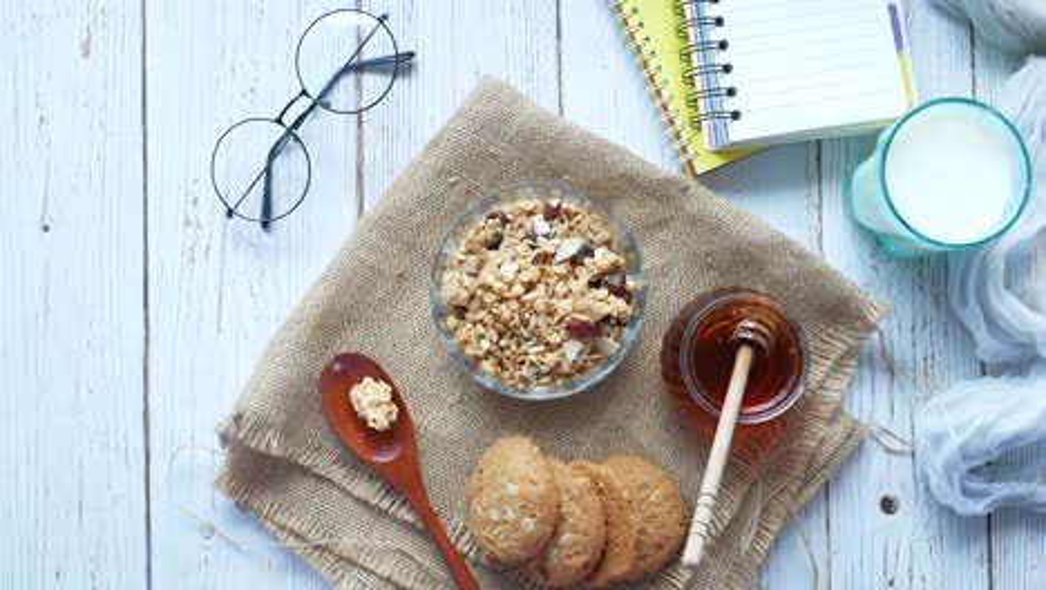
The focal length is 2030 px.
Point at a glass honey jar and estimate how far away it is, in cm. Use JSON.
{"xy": [716, 358], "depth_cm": 110.0}
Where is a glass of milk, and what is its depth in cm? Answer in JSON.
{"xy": [942, 179], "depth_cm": 112.0}
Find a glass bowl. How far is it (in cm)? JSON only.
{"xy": [622, 249], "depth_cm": 111.8}
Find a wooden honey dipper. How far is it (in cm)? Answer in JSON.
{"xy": [720, 450], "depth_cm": 106.5}
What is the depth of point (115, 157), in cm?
116.5
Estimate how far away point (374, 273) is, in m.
1.135
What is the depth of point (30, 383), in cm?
116.2
